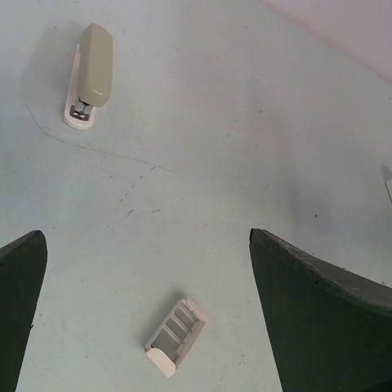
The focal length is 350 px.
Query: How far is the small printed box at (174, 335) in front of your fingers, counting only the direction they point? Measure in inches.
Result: 0.9 inches.
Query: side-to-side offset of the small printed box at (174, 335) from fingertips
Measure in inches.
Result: 0.9 inches right.
